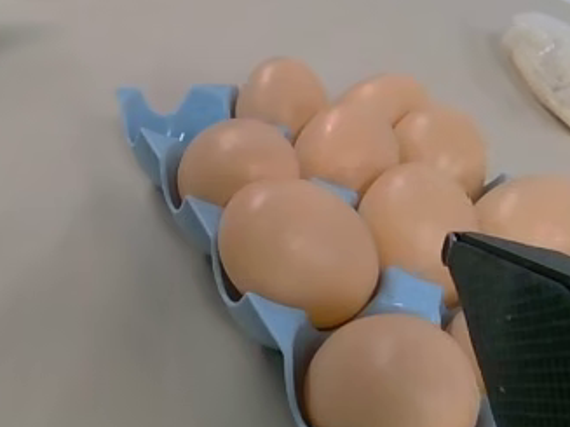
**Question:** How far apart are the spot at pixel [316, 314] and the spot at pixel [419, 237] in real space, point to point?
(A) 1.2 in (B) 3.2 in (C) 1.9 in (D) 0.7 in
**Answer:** C

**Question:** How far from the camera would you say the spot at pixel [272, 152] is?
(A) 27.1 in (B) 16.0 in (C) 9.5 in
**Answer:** C

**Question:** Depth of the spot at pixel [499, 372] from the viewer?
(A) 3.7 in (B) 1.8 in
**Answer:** A

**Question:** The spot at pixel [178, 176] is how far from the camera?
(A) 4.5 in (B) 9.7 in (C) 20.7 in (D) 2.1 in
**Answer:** B

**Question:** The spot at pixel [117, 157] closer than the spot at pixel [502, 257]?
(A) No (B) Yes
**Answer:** A

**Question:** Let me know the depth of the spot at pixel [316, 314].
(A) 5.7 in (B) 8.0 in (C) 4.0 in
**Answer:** B

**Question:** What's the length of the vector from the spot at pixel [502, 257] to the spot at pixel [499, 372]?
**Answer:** 0.6 in

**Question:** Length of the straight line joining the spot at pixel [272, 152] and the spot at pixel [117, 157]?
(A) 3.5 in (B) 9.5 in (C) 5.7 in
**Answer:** A

